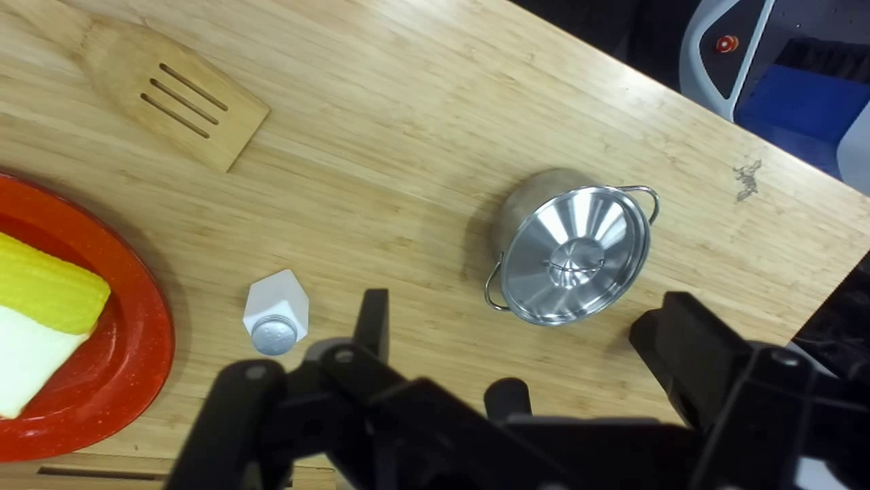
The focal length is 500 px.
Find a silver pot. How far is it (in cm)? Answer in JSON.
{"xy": [572, 223], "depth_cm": 36.6}
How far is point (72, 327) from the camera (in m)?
0.347
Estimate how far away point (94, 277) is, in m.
0.353
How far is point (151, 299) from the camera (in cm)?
36.9
